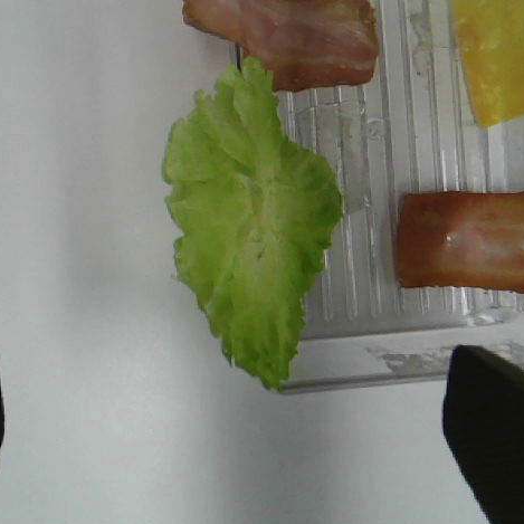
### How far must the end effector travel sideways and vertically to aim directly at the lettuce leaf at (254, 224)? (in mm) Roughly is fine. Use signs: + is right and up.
+12, +11

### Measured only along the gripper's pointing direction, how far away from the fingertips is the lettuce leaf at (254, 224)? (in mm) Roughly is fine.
79

